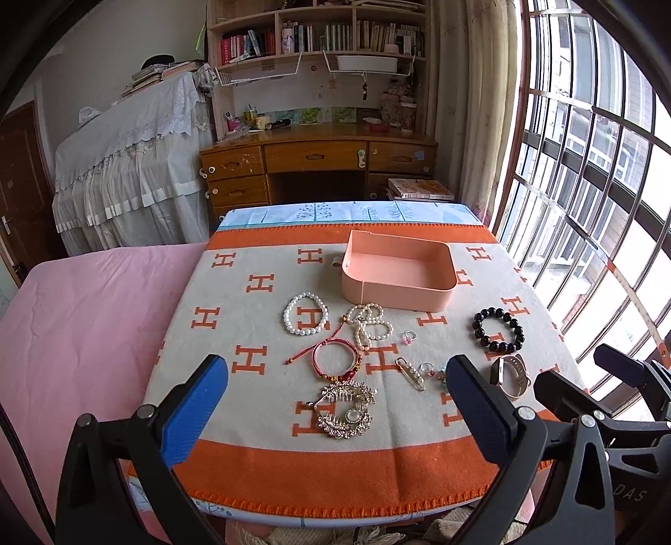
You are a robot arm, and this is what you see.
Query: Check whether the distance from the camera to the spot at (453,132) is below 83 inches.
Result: Yes
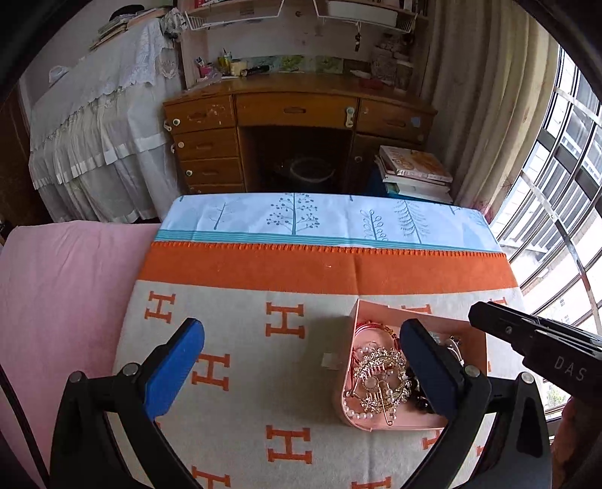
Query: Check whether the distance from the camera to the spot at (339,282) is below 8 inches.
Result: No
